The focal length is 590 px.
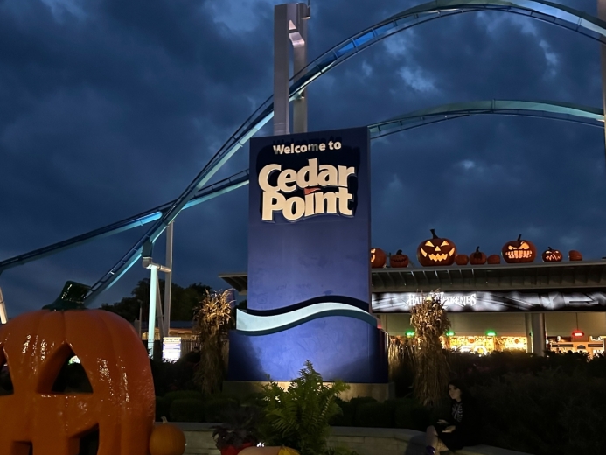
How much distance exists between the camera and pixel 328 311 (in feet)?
40.1

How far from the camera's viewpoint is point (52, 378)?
4450 mm

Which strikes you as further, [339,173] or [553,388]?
[339,173]

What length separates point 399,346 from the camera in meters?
13.2

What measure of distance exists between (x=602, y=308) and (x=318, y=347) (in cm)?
1540

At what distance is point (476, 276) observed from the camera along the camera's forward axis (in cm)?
2403

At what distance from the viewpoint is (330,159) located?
12.8 meters

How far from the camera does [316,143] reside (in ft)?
42.7

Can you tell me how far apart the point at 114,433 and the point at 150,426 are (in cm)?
40

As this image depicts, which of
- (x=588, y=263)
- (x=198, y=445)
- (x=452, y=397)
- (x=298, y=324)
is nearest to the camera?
(x=452, y=397)

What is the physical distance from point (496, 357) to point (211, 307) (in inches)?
303

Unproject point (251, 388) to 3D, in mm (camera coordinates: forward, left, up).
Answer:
(12098, 1066, -3326)

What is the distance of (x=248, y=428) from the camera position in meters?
5.05

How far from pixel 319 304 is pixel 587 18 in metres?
17.8

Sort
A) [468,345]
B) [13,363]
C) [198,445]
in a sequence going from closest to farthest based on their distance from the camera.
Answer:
[13,363] → [198,445] → [468,345]

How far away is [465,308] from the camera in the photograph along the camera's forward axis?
24156mm

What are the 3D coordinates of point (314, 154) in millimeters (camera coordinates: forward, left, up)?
(12996, -251, 1582)

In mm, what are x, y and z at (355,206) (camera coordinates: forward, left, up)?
(12590, -1117, 445)

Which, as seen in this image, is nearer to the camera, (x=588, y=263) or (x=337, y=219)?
(x=337, y=219)

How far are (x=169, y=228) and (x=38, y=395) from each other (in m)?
26.9

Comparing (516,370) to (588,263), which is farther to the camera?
(588,263)

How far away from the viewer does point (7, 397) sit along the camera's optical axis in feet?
14.2

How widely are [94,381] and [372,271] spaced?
20537 millimetres
